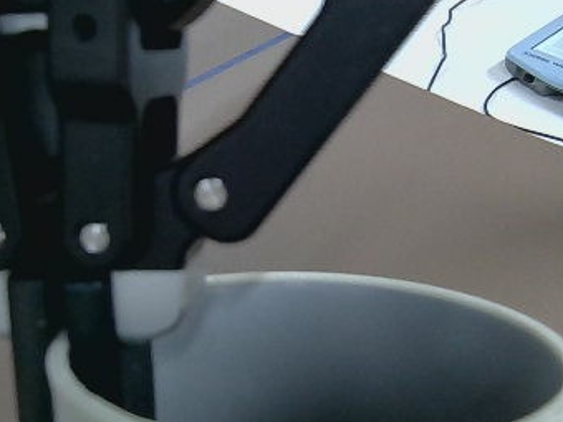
Which has the larger distance to the camera, the point at [38, 148] or the point at [471, 305]? Tell me briefly.
I think the point at [471, 305].

Distance of the point at [421, 293] from the lens? Tell me briefly.
Depth: 16 cm.

is the point at [346, 260] closer than 90 cm to the camera
Yes.

